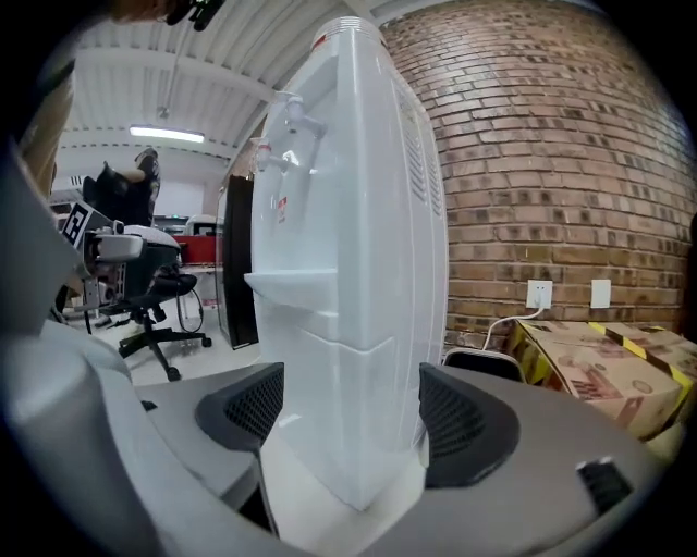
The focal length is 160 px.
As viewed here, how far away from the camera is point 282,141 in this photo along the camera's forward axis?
21.3 cm

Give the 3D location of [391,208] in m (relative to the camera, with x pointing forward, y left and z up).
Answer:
(0.136, -0.035, 0.065)

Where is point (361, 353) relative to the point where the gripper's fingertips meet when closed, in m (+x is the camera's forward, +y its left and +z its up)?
(0.015, -0.014, -0.003)

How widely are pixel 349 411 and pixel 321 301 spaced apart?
11.4 centimetres

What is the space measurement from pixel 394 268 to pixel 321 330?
0.287ft

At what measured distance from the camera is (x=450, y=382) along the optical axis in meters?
0.06

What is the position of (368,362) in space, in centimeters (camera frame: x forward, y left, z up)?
(12.3, -1.4, -6.5)

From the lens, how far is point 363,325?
4.70 inches

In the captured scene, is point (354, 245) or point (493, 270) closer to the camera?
point (354, 245)

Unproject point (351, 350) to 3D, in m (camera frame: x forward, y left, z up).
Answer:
(0.128, 0.000, -0.057)

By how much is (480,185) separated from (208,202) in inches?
181.69

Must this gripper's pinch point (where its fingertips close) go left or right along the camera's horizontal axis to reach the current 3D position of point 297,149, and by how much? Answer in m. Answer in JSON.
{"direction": "left", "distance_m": 0.071}

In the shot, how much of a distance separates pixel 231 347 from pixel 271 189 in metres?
1.02

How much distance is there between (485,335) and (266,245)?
0.68 m

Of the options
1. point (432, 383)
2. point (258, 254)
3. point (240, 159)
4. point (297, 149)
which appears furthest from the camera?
point (240, 159)

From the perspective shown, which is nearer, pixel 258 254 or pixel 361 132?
pixel 361 132

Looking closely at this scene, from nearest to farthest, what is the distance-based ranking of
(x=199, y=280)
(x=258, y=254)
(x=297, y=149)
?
(x=297, y=149)
(x=258, y=254)
(x=199, y=280)

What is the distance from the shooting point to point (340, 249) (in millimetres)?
127

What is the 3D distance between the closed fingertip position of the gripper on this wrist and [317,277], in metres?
0.07

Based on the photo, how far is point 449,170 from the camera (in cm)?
48.0

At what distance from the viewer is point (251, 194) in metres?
0.87

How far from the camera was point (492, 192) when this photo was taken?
0.40 m

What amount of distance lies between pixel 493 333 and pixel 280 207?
27.30 inches

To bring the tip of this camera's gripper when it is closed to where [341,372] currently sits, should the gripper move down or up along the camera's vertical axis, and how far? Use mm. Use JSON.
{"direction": "down", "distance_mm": 30}

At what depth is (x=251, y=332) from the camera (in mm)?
927

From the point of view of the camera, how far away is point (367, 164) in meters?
0.11

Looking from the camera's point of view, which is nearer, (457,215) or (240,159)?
(457,215)
